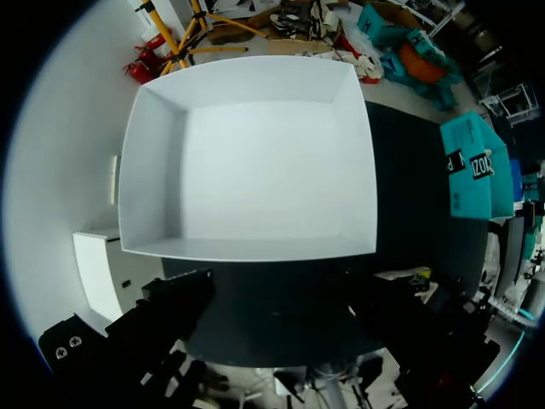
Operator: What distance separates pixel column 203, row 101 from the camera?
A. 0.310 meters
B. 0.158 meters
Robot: A.
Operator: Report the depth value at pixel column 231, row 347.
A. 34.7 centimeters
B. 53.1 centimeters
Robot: A.
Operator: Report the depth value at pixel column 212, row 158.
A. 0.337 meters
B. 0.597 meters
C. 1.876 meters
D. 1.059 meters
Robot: A.
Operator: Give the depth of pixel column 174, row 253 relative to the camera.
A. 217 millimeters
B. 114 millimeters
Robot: A.
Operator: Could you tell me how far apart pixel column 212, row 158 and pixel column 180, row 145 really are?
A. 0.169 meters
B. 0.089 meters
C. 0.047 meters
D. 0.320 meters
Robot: B.
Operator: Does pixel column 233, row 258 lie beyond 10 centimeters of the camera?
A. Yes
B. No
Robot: A.
